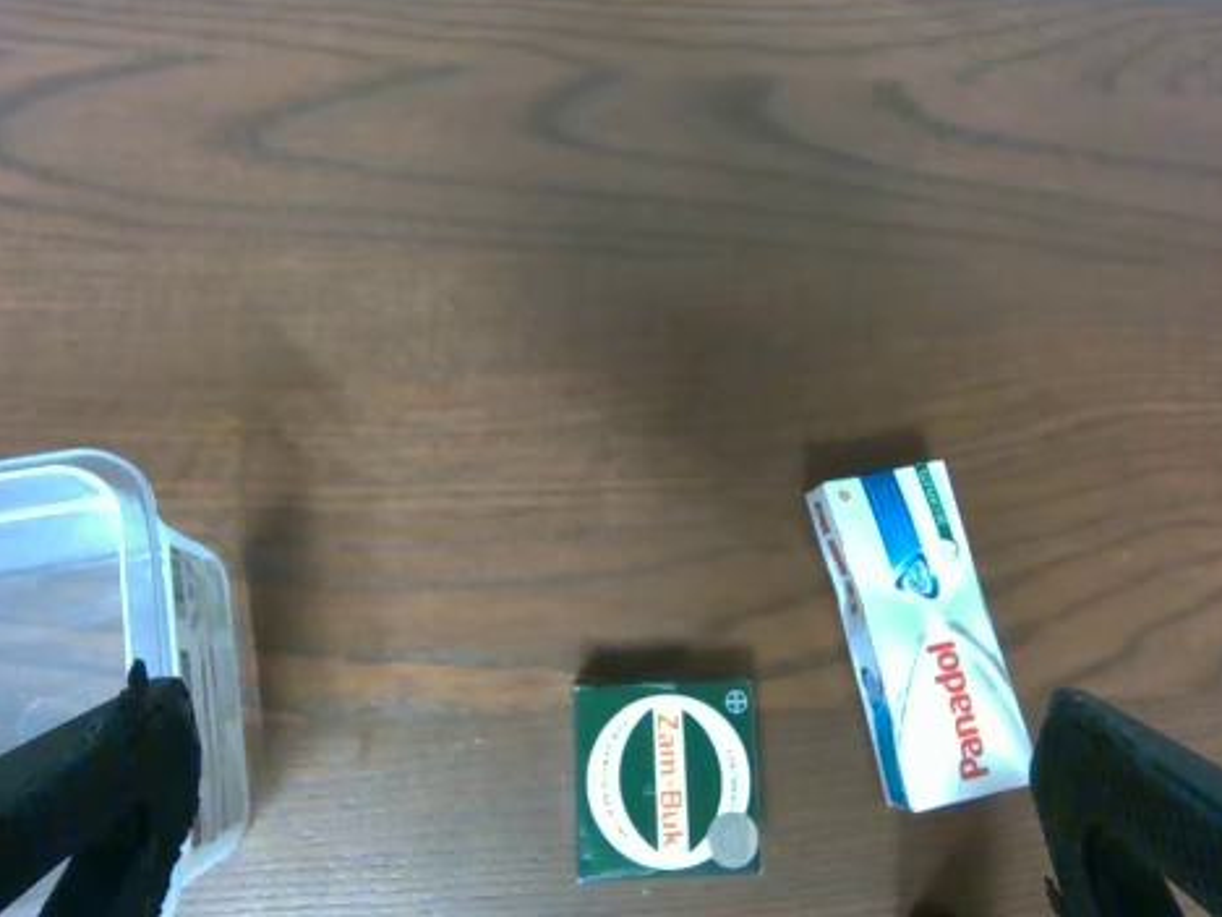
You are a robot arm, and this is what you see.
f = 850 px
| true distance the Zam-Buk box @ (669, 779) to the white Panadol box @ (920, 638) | 4.0 in |
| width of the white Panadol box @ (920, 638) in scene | 2.0 in |
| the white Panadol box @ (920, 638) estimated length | 4.7 in |
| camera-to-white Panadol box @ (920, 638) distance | 11.9 in |
